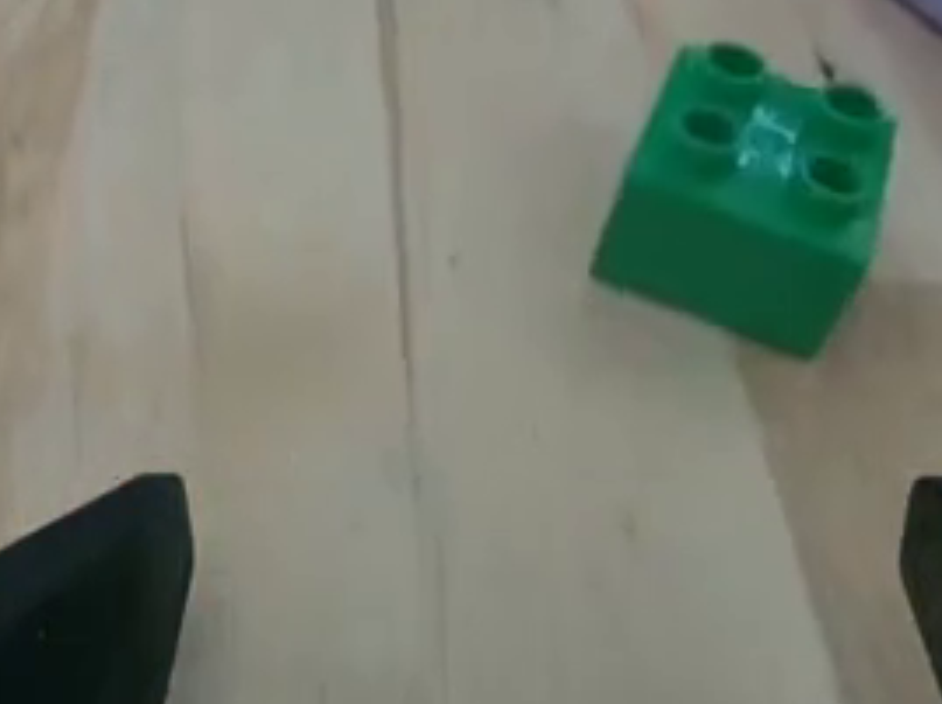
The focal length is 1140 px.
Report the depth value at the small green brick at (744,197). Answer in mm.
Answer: 143 millimetres or so.
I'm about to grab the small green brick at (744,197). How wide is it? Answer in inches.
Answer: 1.3 inches
